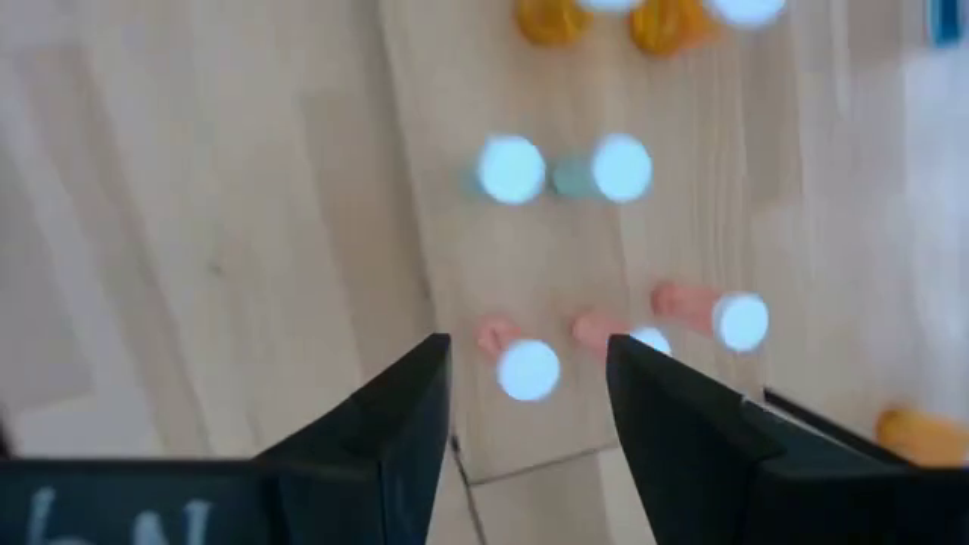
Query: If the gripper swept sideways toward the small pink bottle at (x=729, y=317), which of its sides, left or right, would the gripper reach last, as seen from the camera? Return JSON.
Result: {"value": "right"}
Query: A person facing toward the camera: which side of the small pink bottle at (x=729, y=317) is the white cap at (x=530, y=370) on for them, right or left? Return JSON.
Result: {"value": "right"}
